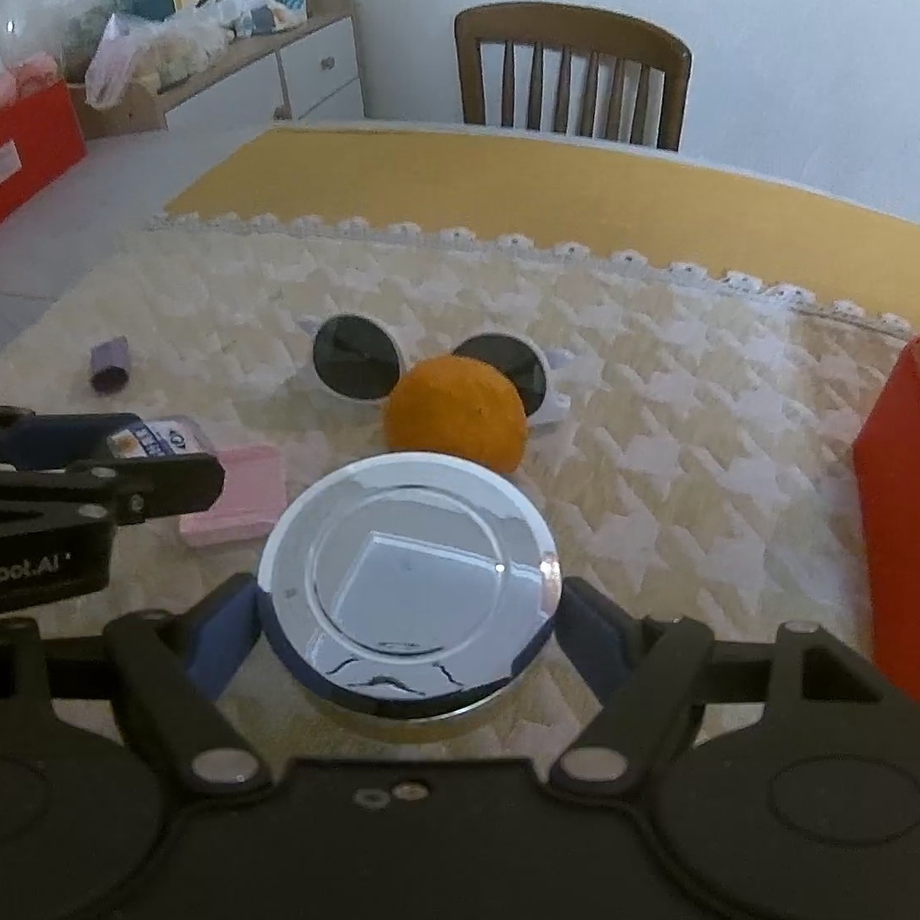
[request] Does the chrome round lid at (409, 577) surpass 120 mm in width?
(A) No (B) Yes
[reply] (A)
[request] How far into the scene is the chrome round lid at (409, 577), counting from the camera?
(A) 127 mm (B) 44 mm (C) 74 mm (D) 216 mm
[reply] (A)
